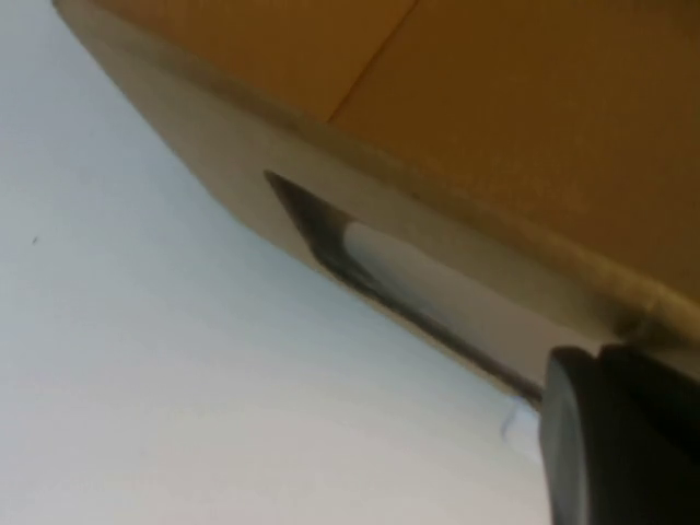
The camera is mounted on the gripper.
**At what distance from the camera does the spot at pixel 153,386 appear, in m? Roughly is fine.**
From the viewpoint of this photo, the spot at pixel 153,386 is 0.39 meters away.

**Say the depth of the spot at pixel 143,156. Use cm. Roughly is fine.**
The depth of the spot at pixel 143,156 is 46 centimeters.

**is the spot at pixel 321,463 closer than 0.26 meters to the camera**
no

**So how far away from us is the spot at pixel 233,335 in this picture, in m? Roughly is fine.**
The camera is separated from the spot at pixel 233,335 by 0.40 meters.

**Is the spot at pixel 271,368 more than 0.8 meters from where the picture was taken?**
no

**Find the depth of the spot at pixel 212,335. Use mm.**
The camera is separated from the spot at pixel 212,335 by 397 millimeters.

